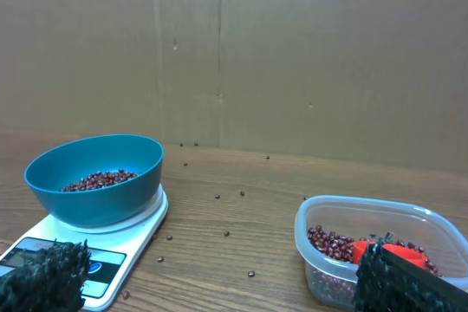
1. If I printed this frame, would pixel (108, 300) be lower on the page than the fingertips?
Yes.
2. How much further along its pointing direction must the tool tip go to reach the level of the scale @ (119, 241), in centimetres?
About 19.2 centimetres, forward only.
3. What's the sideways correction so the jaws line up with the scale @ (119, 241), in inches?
Just about 5.1 inches left.
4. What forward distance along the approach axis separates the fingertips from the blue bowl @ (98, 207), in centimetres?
18.5 centimetres forward.
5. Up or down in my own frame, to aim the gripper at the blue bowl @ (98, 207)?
It's down in the gripper's frame.
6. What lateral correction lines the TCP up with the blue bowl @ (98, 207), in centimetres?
Something like 14.2 centimetres left.
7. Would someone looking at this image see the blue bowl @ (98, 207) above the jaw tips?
Yes.
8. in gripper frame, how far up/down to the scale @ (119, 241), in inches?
You'd move 6.5 inches down.
